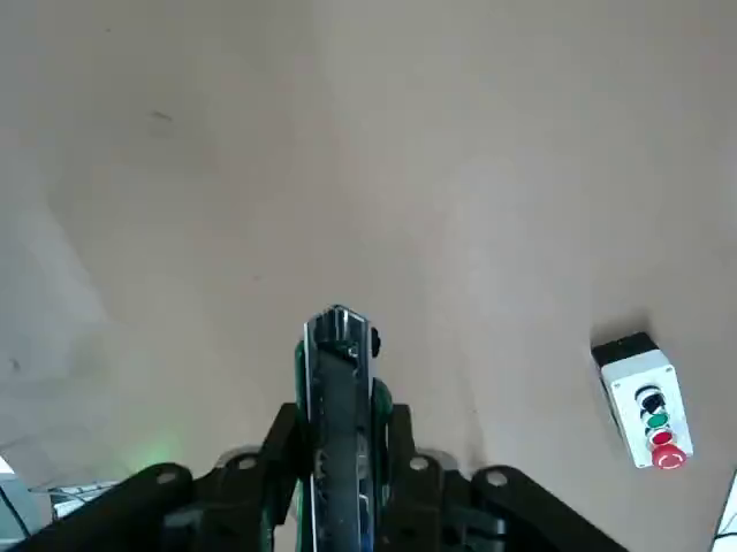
(1) Of the spot at (519, 290) and the spot at (290, 445), which is a longer way from the camera?
Solution: the spot at (519, 290)
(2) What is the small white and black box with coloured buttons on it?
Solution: It is a push-button control box.
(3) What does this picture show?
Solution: A closed robot gripper with black arms is seen over a plain beige surface, with a white and black push-button control box off to the right.
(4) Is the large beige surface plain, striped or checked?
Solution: Plain
(5) What is the true 3D distance from the spot at (647, 404) to the spot @ (337, 385)? (Unit: cm)
Solution: 53.0 centimetres
(6) Depth estimate for the spot @ (337, 385), please. (Unit: cm)
Solution: 13.9 centimetres
